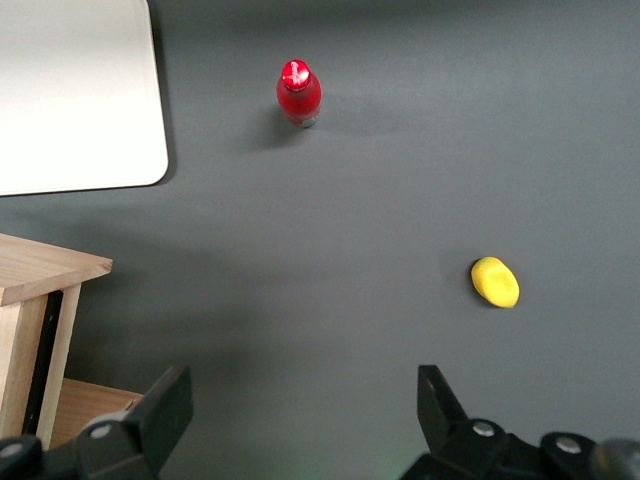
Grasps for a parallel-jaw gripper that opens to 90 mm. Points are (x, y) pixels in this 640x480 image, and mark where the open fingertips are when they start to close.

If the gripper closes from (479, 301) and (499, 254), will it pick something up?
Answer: Yes

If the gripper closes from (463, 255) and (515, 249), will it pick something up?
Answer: No

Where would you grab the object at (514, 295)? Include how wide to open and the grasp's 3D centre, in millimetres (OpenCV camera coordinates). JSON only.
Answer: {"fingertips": [[467, 297], [515, 270]], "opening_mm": 85, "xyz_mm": [258, 67, 592]}

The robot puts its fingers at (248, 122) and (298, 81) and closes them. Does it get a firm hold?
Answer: No

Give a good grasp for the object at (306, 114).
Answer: [[273, 91], [324, 85]]

